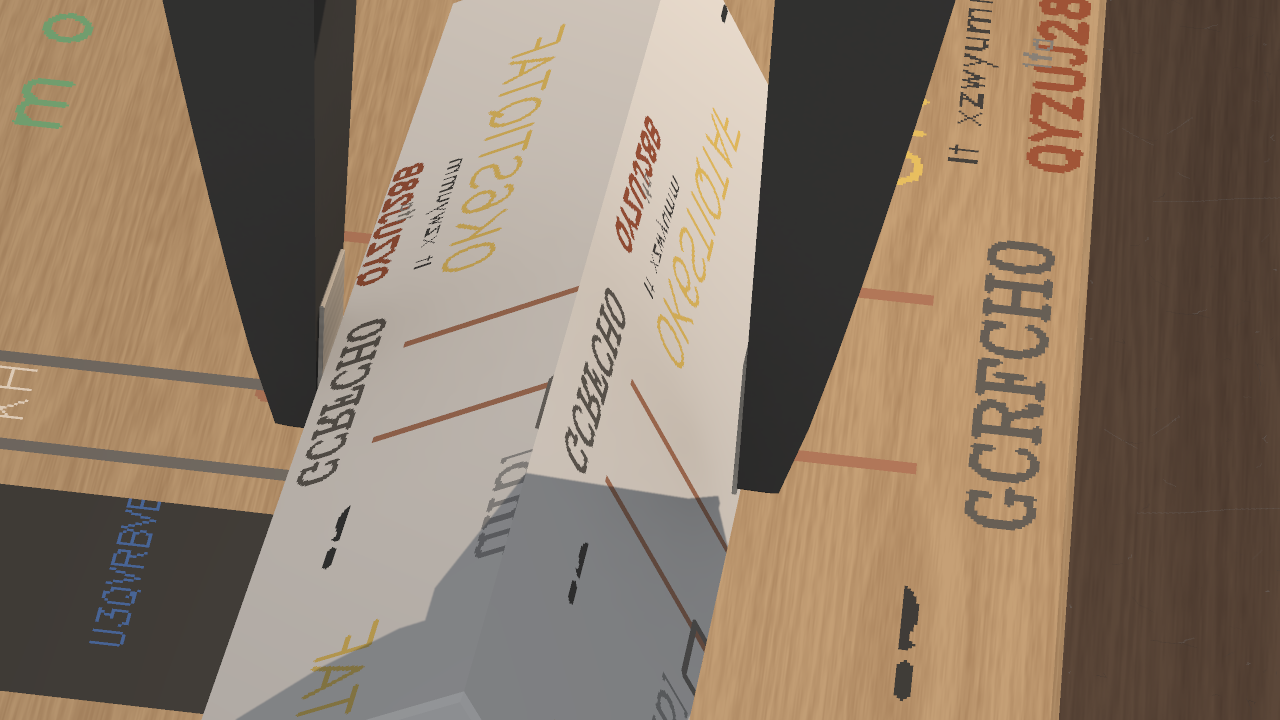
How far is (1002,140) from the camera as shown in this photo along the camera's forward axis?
125.1 cm

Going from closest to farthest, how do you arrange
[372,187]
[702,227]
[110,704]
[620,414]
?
[620,414] → [702,227] → [110,704] → [372,187]

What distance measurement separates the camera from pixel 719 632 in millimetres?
1115

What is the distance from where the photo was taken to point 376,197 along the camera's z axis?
122.2cm

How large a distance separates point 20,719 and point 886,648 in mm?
200

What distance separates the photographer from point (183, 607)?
1113mm

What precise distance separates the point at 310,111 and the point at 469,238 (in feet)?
0.170

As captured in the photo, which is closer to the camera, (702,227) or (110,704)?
(702,227)

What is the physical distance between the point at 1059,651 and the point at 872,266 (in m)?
0.137

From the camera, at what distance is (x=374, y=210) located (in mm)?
1219

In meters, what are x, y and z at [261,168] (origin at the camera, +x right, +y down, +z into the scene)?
(-0.050, -0.025, 0.630)

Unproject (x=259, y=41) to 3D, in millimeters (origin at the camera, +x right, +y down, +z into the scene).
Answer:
(-49, -41, 615)

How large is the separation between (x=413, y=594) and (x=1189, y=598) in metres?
1.557

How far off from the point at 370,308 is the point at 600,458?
5.0 cm

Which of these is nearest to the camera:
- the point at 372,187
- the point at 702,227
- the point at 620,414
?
the point at 620,414

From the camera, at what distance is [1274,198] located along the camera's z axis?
233.1cm

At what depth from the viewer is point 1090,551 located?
2146 millimetres

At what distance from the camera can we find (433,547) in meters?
0.603

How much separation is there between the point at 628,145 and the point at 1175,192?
5.510ft

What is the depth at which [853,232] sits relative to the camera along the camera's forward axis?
0.621m

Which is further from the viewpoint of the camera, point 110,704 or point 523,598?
point 110,704

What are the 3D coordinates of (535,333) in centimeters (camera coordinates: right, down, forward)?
(-1.4, -0.4, 63.6)
